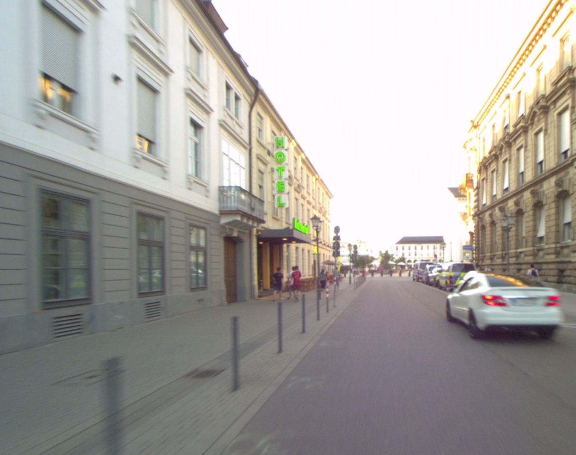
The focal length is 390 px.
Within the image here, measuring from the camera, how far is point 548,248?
70.6 ft

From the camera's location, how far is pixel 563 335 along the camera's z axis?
5.26 meters

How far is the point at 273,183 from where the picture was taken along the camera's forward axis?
2600 centimetres

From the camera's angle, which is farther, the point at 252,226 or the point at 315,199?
the point at 315,199

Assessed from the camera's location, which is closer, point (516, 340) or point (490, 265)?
point (516, 340)

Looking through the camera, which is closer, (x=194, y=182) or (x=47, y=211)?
(x=47, y=211)

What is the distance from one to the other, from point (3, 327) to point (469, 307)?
877cm

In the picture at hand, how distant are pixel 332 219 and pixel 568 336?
4845 cm

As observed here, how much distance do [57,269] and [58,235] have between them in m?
1.59

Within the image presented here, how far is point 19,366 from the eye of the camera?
777 centimetres

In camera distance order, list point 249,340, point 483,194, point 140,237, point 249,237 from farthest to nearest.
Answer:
1. point 483,194
2. point 249,237
3. point 140,237
4. point 249,340

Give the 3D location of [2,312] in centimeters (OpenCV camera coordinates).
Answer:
(-491, 161, 828)

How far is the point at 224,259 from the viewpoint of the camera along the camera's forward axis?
1788 cm

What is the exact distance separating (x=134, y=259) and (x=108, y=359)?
4.27 meters

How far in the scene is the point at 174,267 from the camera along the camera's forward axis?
13973 millimetres

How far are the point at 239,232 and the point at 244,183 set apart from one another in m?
2.66

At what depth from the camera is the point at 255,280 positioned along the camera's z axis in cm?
2143

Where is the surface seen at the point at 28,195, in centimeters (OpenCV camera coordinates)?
(-478, -52, 906)

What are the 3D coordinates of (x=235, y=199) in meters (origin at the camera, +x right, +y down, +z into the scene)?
(-1.89, -1.08, 17.42)

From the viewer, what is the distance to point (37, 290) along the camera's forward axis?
29.5 feet

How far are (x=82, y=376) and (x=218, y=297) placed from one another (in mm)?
10128

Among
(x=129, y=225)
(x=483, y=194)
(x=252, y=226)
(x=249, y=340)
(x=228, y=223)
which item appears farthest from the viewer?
(x=483, y=194)

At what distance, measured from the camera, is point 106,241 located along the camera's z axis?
10974 mm
